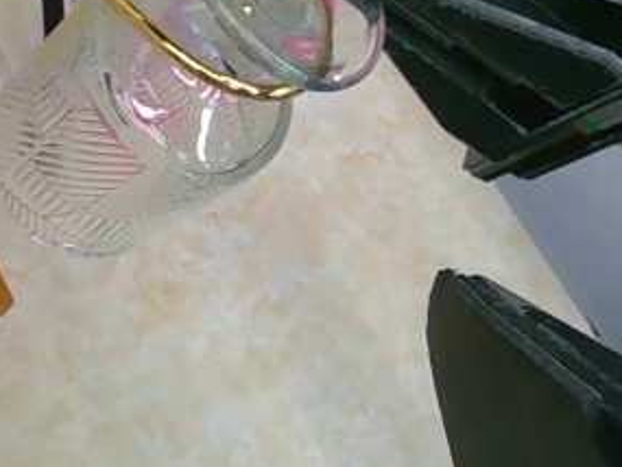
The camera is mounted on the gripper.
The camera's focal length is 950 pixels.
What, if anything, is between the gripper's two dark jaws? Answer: Nothing, just empty space
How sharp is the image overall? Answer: Somewhat soft and low-resolution
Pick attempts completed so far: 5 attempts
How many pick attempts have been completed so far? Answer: 5 attempts
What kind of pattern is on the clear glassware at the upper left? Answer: It has embossed, leaf-like shapes made of fine ridged lines.
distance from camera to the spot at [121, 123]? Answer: 23.6 cm or so.
